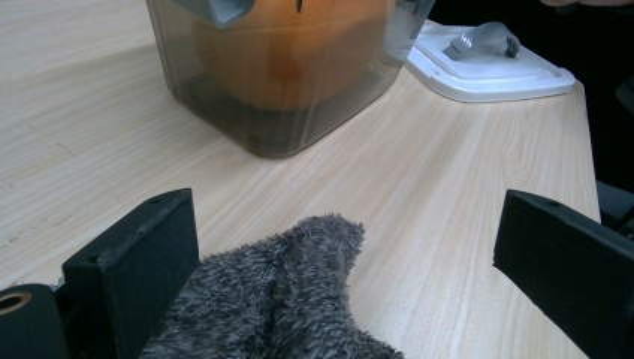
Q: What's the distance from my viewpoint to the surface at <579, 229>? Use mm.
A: 68 mm
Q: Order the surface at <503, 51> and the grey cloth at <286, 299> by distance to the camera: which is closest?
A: The grey cloth at <286, 299>
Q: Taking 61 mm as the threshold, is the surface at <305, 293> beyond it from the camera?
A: Yes
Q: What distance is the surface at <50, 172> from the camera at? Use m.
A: 0.185 m
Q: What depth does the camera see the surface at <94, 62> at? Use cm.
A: 26.9 cm
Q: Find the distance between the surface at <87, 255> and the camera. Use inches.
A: 2.3 in
